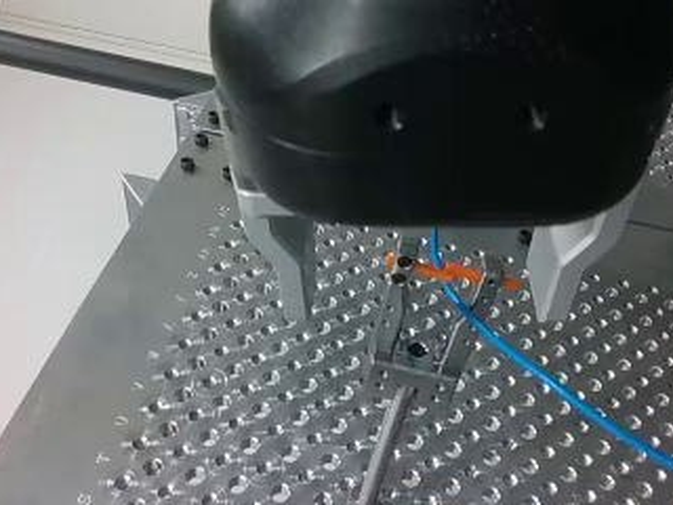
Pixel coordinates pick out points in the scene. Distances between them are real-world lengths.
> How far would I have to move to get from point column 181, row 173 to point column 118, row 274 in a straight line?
Best guess: 3.9 inches.
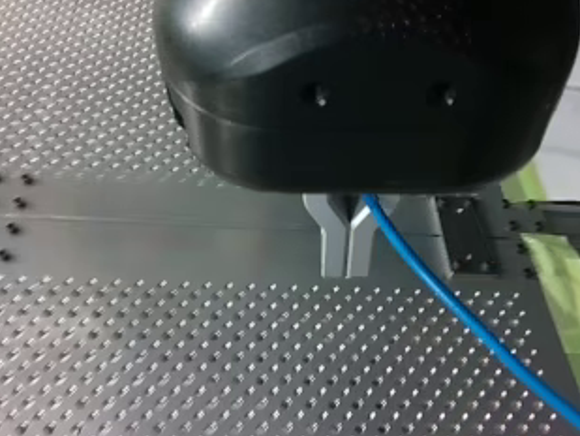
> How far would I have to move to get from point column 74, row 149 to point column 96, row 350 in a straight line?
Best guess: 9.1 inches.
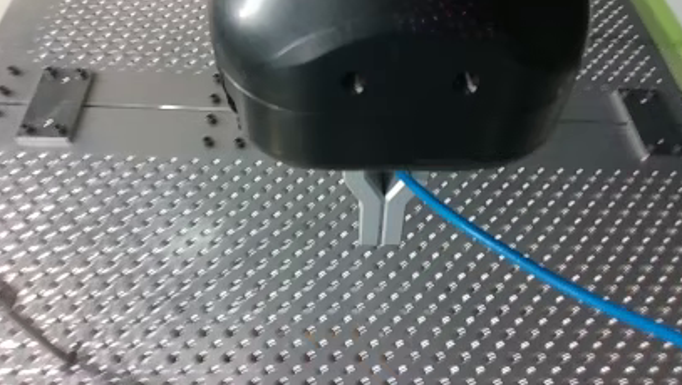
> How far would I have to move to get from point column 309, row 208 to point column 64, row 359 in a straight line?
Best guess: 8.9 inches.
